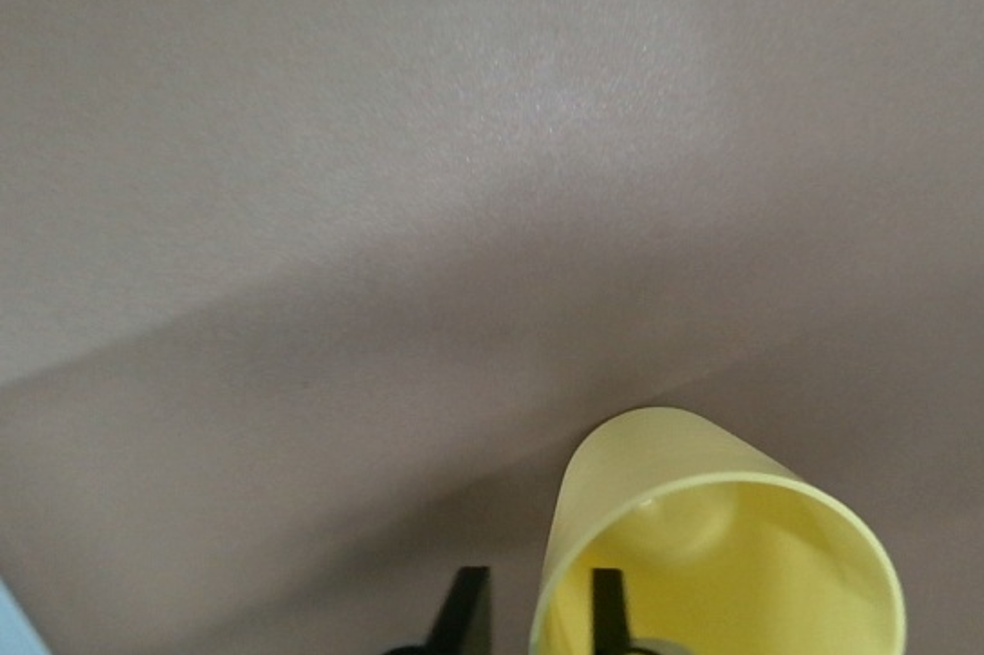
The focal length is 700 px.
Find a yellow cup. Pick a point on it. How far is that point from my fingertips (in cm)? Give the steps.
Where the fingertips would meet: pixel (540, 609), depth ≈ 16.4 cm
Yellow cup: pixel (749, 570), depth ≈ 19.6 cm
Ahead = object depth - fingertip depth = 19.6 - 16.4 = 3.2 cm
Right of the fingertips ≈ 5.7 cm
Down from the fingertips ≈ 0.1 cm
Straight-line distance = √(ahead² + right² + down²) = √(3.2² + 5.7² + 0.1²) = 6.5 cm
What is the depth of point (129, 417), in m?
0.191
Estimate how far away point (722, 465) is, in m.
0.142
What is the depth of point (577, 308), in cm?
19.6
